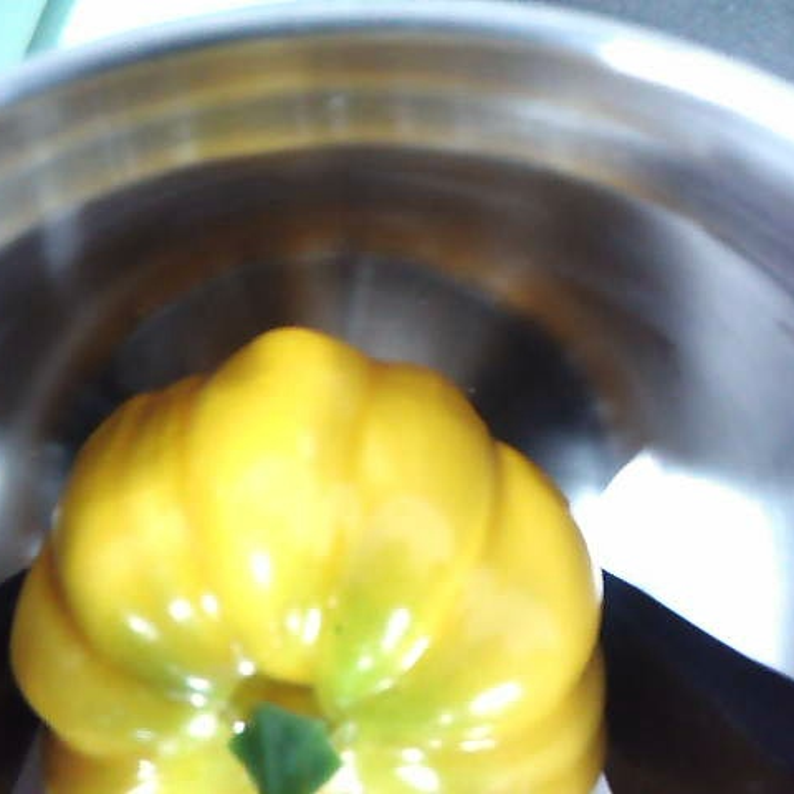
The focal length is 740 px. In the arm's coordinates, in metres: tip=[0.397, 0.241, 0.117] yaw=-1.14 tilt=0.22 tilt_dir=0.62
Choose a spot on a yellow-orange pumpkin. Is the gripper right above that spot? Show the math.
Yellow-orange pumpkin: at (296, 498)
Going straight down, the gripper lands at: (315, 573)
Error right in the image ≈ 0.000 m
Error up in the image ≈ 0.028 m
Image right, in the arm's axes = (cos(yaw), sin(yaw)) = (cos(-1.14), sin(-1.14)) = (0.418, -0.909)
Image up, in the arm's axes = (-sin(yaw), cos(yaw)) = (0.909, 0.418)
Move = error right * image right + error up * image up = 0.000 * (0.418, -0.909) + 0.028 * (0.909, 0.418) = (0.025, 0.012) m
Goal = tip + move = (0.397, 0.241) + (0.025, 0.012) = (0.422, 0.253) m
Length of the move = sqrt(0.025^2 + 0.012^2) = 0.028 m
Lined up (within 0.02 m)? 0.028 >= 0.02, so no
